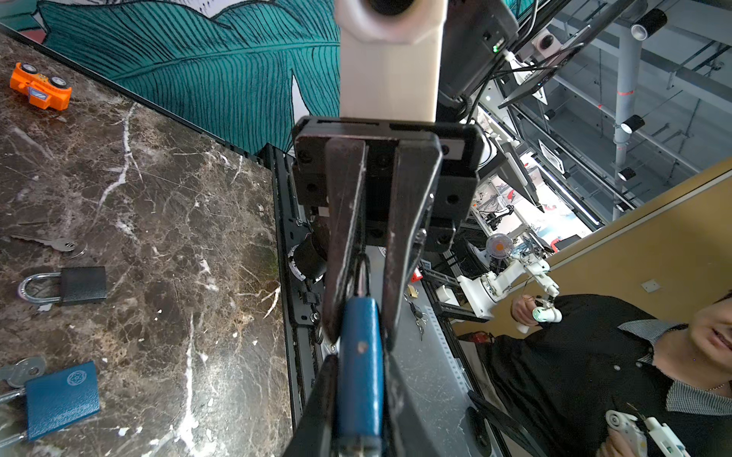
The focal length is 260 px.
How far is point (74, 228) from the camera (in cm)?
25.6
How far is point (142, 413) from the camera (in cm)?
21.9
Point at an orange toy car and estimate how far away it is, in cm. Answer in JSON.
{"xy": [57, 94], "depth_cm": 29.5}
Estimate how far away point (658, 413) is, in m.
0.611
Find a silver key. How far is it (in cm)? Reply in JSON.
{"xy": [65, 245], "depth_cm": 24.1}
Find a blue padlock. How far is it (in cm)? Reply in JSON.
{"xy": [62, 395], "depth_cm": 18.5}
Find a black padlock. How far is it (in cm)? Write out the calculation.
Location: (82, 280)
Edge pixels: (61, 269), (63, 304)
Size in pixels = sqrt((63 - 61)**2 + (304 - 269)**2) = 35 px
True size ~ 2.9 cm
Distance from the camera = focal length * true size / size in pixels = 260 * 2.9 / 35 = 21.5 cm
